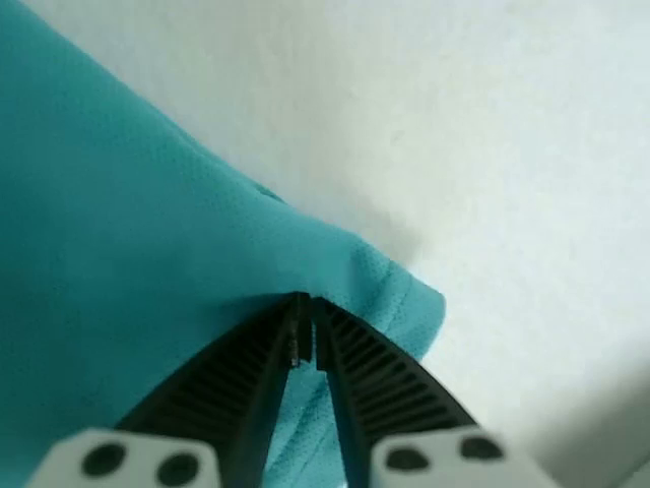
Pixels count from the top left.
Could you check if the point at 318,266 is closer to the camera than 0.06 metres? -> No.
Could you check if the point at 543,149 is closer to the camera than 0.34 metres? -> Yes.
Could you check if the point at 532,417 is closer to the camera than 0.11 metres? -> No.
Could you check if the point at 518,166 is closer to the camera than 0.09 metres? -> No.
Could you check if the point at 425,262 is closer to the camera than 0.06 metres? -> No.
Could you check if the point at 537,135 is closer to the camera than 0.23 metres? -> Yes.
